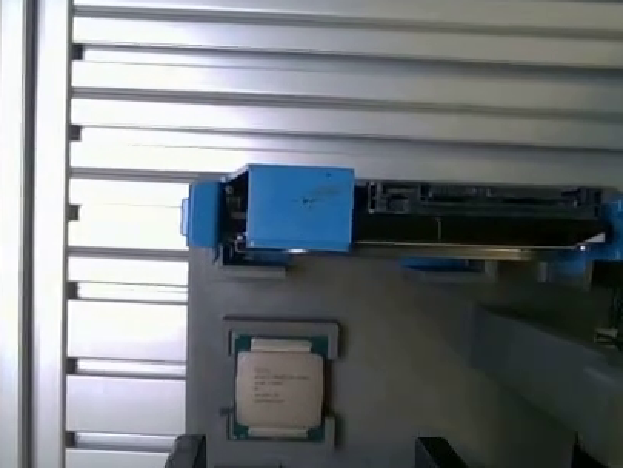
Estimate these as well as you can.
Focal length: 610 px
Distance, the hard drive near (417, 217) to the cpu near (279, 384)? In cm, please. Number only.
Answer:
15.5
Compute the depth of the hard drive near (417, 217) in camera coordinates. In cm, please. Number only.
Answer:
15.3
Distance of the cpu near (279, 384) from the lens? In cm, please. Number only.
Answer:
28.3
